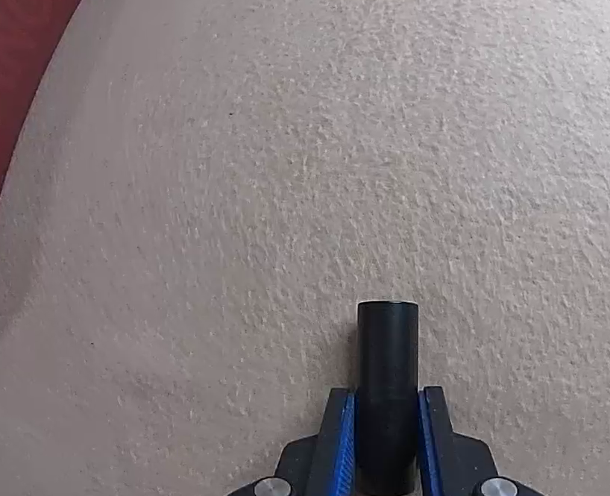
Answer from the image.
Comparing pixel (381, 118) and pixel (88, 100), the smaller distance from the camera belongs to pixel (381, 118).
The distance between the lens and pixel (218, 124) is 0.166 m.
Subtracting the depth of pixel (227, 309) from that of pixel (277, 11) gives 0.030 m.
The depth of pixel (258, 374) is 0.137 m.
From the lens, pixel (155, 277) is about 0.157 m away.
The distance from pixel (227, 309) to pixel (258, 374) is 0.023 m.
